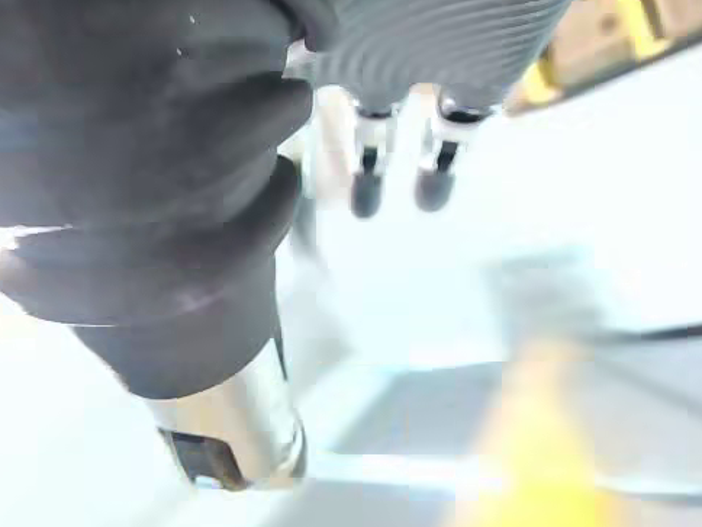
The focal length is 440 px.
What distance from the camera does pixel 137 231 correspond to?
6.5 centimetres

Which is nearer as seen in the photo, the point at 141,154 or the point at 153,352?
the point at 141,154

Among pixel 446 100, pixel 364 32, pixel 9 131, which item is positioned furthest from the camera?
pixel 446 100

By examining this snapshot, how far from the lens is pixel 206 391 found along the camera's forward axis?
0.295 ft

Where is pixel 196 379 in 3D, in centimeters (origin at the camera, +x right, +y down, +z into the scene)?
(-3.2, 2.4, 8.7)

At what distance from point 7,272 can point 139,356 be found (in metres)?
0.028

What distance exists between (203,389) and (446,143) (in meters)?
0.134

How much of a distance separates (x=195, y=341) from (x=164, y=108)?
0.046m

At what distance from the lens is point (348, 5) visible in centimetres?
8.3

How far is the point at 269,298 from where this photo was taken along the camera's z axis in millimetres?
96

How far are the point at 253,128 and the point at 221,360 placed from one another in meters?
0.049

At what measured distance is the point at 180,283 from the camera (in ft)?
0.227

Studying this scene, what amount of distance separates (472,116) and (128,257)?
0.438 ft

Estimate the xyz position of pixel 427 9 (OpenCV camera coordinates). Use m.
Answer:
(0.016, -0.055, 0.098)

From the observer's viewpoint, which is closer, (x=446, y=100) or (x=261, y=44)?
(x=261, y=44)

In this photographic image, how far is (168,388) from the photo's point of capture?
8.5 centimetres

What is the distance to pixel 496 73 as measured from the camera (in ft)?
0.423

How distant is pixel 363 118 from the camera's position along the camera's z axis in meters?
0.166

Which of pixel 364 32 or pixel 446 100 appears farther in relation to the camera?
pixel 446 100

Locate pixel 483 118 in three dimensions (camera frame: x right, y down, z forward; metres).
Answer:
(0.049, -0.054, 0.169)

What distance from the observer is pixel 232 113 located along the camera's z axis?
0.061 meters

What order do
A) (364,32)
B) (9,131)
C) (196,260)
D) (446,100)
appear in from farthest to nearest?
(446,100) > (364,32) > (196,260) > (9,131)
